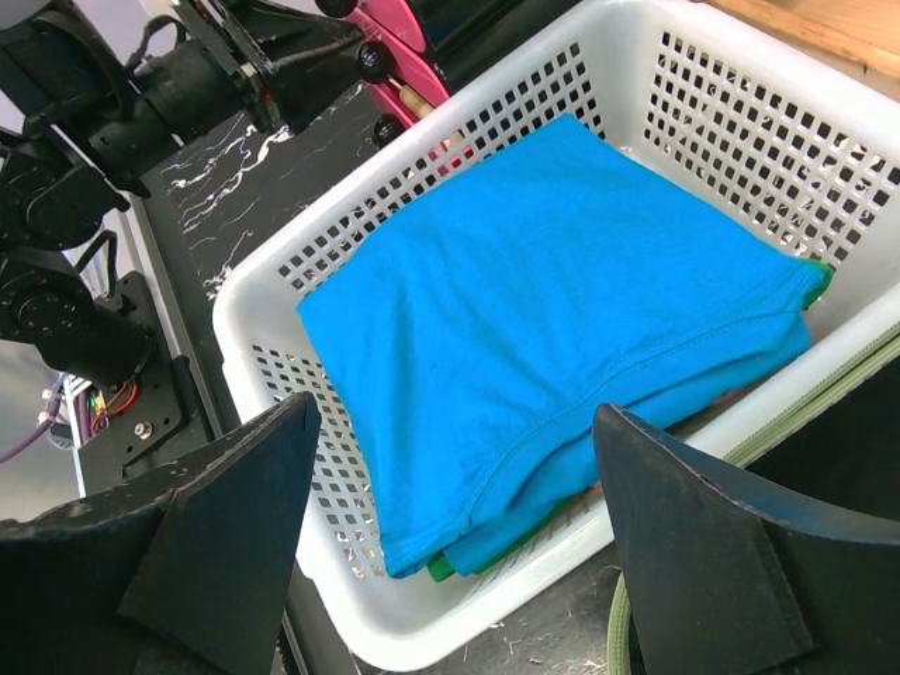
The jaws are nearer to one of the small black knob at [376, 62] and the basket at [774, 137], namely the basket.
